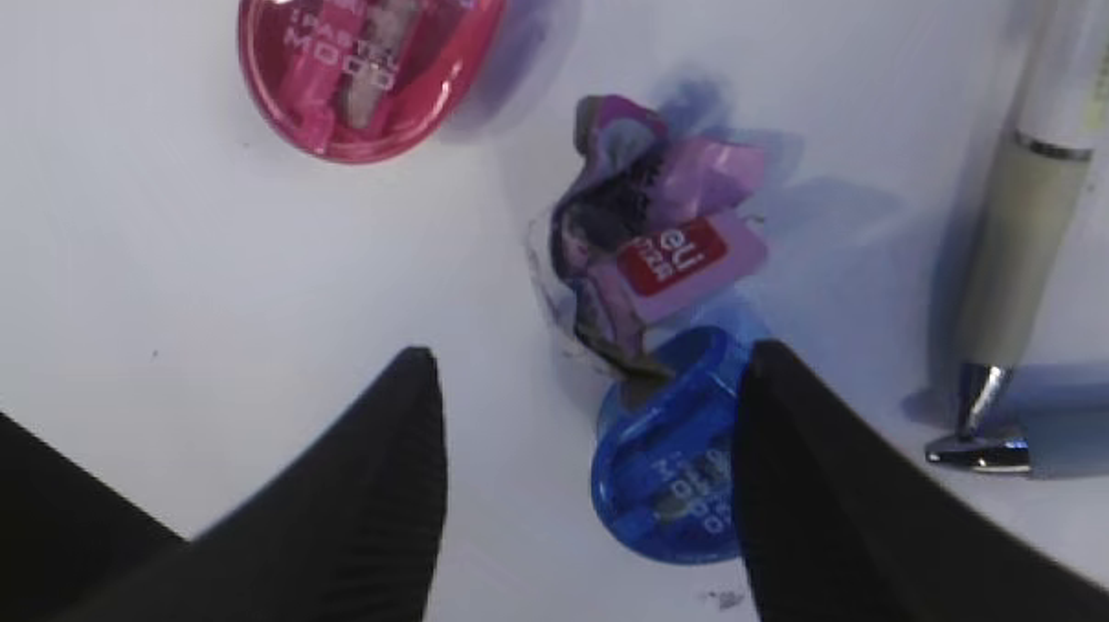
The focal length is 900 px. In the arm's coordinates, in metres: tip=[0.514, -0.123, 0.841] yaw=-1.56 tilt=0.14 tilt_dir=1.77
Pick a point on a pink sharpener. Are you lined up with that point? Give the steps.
Pink sharpener: pixel (368, 24)
Going straight down, the gripper lands at: (591, 324)
Offset right in the picture ~ -0.038 m
Offset up in the picture ~ 0.036 m
Picture right, in the arm's axes = (cos(yaw), sin(yaw)) = (cos(-1.56), sin(-1.56)) = (0.011, -1.000)
Picture up, in the arm's axes = (-sin(yaw), cos(yaw)) = (1.000, 0.011)
Move = offset right * picture right + offset up * picture up = -0.038 * (0.011, -1.000) + 0.036 * (1.000, 0.011) = (0.036, 0.038) m
Target = tip + move = (0.514, -0.123) + (0.036, 0.038) = (0.550, -0.085) m
Length of the move = sqrt(0.036**2 + 0.038**2) = 0.052 m
Lined up (within 0.02 m)? 0.052 >= 0.02, so no
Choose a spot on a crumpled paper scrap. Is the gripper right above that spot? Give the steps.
Crumpled paper scrap: pixel (634, 246)
Going straight down, the gripper lands at: (591, 324)
Offset right in the picture ~ 0.005 m
Offset up in the picture ~ 0.008 m
Picture right, in the arm's axes = (cos(yaw), sin(yaw)) = (cos(-1.56), sin(-1.56)) = (0.011, -1.000)
Picture up, in the arm's axes = (-sin(yaw), cos(yaw)) = (1.000, 0.011)
Move = offset right * picture right + offset up * picture up = 0.005 * (0.011, -1.000) + 0.008 * (1.000, 0.011) = (0.008, -0.005) m
Target = tip + move = (0.514, -0.123) + (0.008, -0.005) = (0.522, -0.128) m
Length of the move = sqrt(0.008**2 + (-0.005)**2) = 0.009 m
Lined up (within 0.02 m)? 0.009 < 0.02, so yes
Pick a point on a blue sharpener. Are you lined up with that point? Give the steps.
Blue sharpener: pixel (676, 452)
Going straight down, the gripper lands at: (591, 324)
Offset right in the picture ~ 0.014 m
Offset up in the picture ~ -0.035 m
Picture right, in the arm's axes = (cos(yaw), sin(yaw)) = (cos(-1.56), sin(-1.56)) = (0.011, -1.000)
Picture up, in the arm's axes = (-sin(yaw), cos(yaw)) = (1.000, 0.011)
Move = offset right * picture right + offset up * picture up = 0.014 * (0.011, -1.000) + (-0.035) * (1.000, 0.011) = (-0.035, -0.014) m
Target = tip + move = (0.514, -0.123) + (-0.035, -0.014) = (0.479, -0.137) m
Length of the move = sqrt((-0.035)**2 + (-0.014)**2) = 0.038 m
Lined up (within 0.02 m)? 0.038 >= 0.02, so no
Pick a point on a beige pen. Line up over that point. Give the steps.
Beige pen: pixel (1075, 105)
Going straight down, the gripper lands at: (591, 324)
Offset right in the picture ~ 0.070 m
Offset up in the picture ~ 0.026 m
Picture right, in the arm's axes = (cos(yaw), sin(yaw)) = (cos(-1.56), sin(-1.56)) = (0.011, -1.000)
Picture up, in the arm's axes = (-sin(yaw), cos(yaw)) = (1.000, 0.011)
Move = offset right * picture right + offset up * picture up = 0.070 * (0.011, -1.000) + 0.026 * (1.000, 0.011) = (0.027, -0.070) m
Target = tip + move = (0.514, -0.123) + (0.027, -0.070) = (0.541, -0.193) m
Length of the move = sqrt(0.027**2 + (-0.070)**2) = 0.075 m
Lined up before moving (within 0.02 m)? 0.075 >= 0.02, so no
